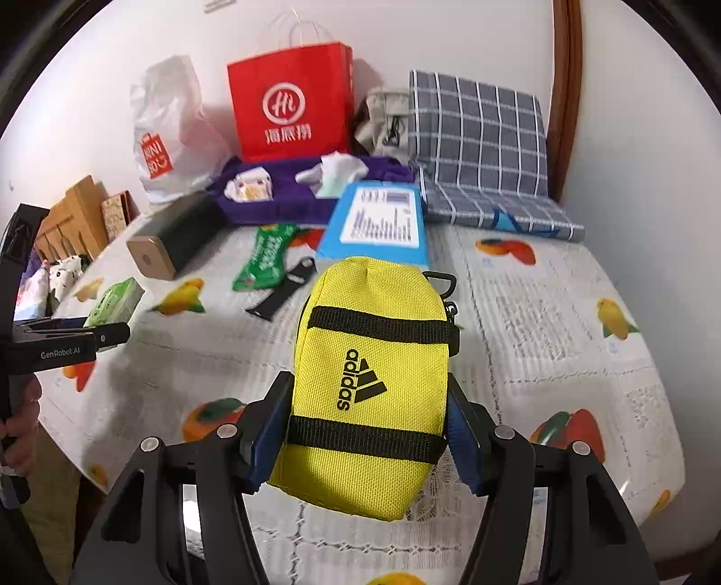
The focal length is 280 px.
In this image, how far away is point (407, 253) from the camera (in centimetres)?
21.0

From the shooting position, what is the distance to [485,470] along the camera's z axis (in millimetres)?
60

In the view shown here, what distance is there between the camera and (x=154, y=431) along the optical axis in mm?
157

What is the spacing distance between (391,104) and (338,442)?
53.7 centimetres

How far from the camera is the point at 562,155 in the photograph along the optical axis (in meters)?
0.474

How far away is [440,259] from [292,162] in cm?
37.8

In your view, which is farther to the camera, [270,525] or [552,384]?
[552,384]

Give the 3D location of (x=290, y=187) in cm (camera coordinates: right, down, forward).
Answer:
(-13.4, -21.1, 45.0)

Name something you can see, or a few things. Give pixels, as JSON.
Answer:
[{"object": "tissue pack", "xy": [115, 301]}]

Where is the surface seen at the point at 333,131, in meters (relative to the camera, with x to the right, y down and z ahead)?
(-0.062, -0.332, 0.447)

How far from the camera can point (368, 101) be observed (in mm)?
420

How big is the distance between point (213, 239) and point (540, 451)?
418mm

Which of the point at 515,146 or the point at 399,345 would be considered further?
the point at 515,146

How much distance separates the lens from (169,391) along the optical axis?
0.184 metres

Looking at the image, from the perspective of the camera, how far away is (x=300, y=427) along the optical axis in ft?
0.288

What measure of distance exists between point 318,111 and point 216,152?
0.763 feet

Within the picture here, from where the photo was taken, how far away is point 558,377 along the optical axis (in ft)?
0.610

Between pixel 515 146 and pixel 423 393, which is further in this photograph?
pixel 515 146
